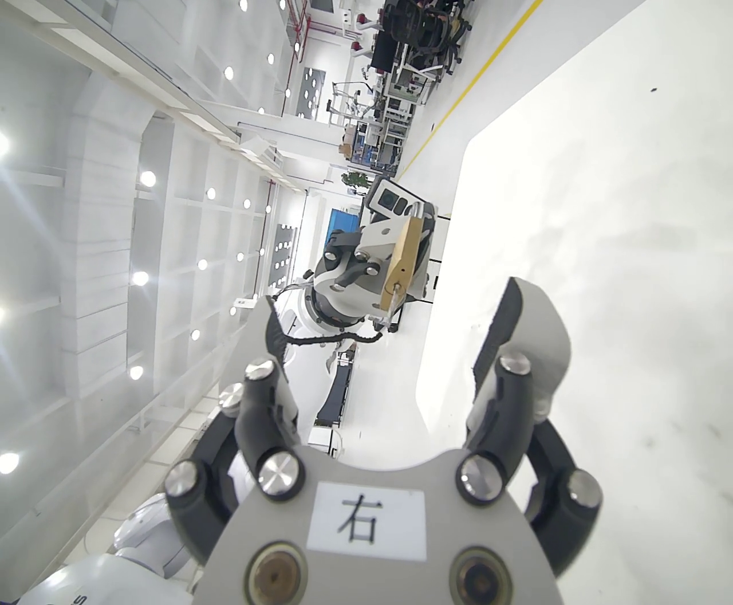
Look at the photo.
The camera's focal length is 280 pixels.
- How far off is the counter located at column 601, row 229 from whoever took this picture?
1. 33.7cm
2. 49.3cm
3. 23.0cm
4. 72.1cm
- 3.
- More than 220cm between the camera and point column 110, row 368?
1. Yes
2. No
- 1.
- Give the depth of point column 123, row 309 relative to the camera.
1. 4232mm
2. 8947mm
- 1.
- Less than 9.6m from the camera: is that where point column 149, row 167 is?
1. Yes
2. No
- 1.
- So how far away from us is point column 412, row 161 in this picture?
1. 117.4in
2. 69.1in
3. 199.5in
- 3.
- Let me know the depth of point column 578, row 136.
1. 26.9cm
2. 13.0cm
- 1.
